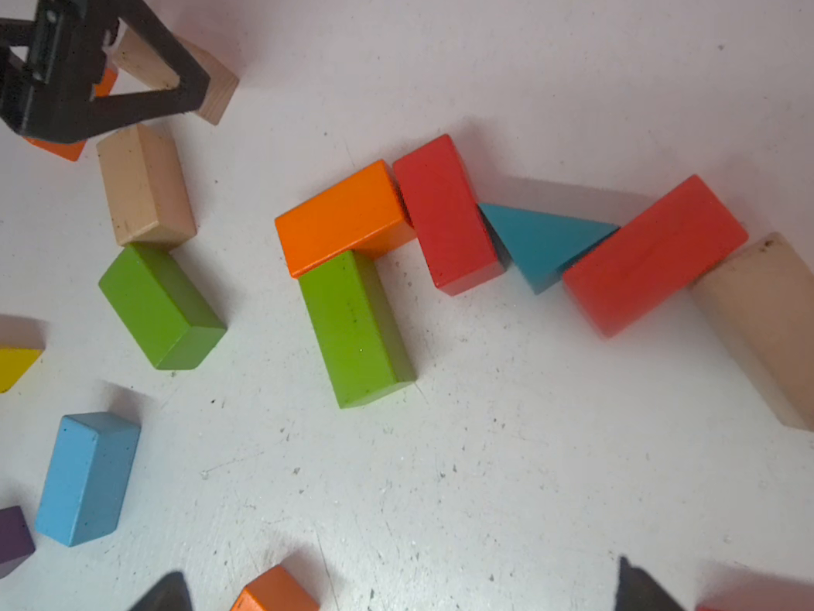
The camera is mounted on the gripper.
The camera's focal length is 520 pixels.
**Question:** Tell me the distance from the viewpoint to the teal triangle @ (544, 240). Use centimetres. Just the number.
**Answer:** 21.0

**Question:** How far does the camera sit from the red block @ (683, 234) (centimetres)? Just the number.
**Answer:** 19.3

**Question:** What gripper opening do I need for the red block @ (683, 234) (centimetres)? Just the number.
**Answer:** 2.9

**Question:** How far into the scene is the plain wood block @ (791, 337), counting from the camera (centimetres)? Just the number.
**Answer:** 17.9

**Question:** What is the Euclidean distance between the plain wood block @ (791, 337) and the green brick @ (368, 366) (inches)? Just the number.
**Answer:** 6.2

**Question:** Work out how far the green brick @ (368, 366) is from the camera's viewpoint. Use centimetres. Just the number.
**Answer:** 22.6

